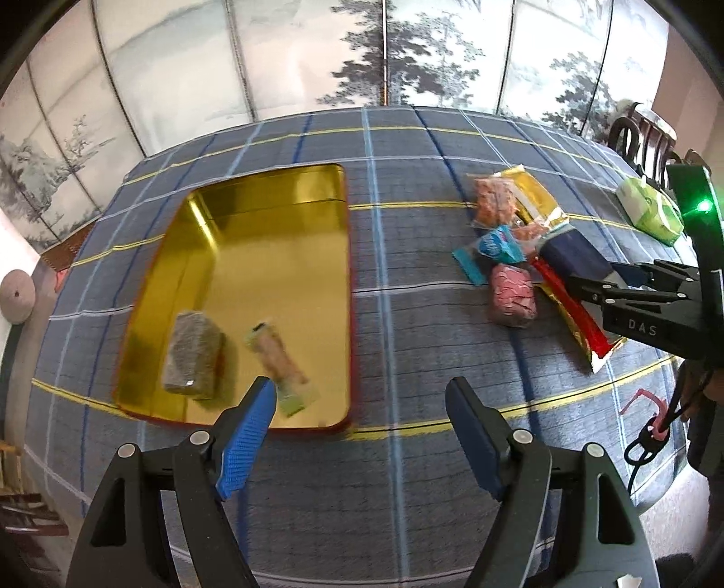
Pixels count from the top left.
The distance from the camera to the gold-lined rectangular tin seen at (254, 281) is 0.236 m.
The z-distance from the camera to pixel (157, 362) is 0.189 m.
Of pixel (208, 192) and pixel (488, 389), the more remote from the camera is pixel (208, 192).
